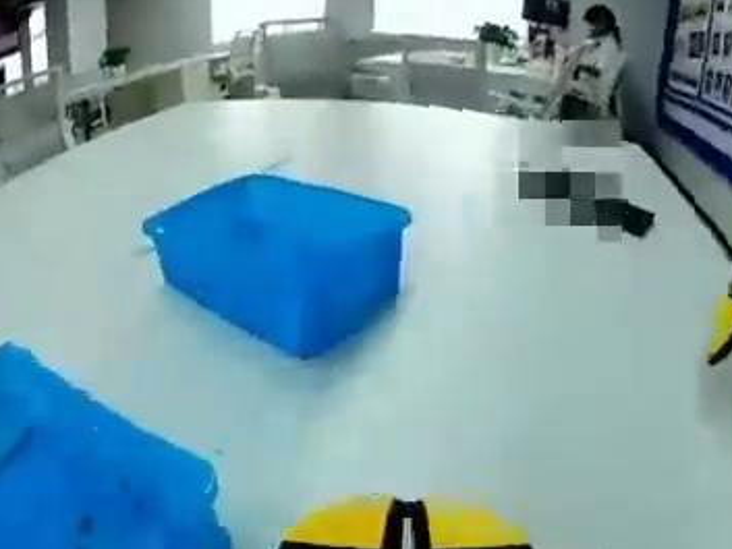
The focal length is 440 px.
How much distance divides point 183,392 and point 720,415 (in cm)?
33.0

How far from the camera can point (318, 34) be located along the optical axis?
6.610ft

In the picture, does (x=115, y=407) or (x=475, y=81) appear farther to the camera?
(x=475, y=81)

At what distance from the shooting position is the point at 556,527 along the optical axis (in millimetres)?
157

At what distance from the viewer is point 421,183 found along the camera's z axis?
0.502 metres

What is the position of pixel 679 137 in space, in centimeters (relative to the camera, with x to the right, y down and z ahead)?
(277.4, -129.1, 304.7)

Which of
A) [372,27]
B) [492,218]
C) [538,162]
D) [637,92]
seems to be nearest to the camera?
[492,218]

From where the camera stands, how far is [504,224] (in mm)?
410

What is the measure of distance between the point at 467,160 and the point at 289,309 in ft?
1.406

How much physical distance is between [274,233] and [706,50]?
3.888 m

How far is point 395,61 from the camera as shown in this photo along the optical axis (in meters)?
2.090

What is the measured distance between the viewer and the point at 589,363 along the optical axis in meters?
0.245

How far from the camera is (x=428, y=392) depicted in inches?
9.13

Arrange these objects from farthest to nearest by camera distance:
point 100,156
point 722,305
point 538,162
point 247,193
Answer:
point 100,156, point 538,162, point 247,193, point 722,305

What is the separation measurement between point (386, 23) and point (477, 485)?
4921mm

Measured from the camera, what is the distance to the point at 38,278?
1.114 ft

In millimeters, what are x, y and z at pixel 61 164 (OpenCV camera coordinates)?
(-606, -226, 692)

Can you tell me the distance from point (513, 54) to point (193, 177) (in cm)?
309.4

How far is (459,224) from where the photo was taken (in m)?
0.410

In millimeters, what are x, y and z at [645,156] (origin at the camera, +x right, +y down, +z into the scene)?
(546, -244, 712)

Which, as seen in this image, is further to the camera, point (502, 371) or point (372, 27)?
point (372, 27)

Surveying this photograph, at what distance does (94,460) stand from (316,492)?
115 millimetres
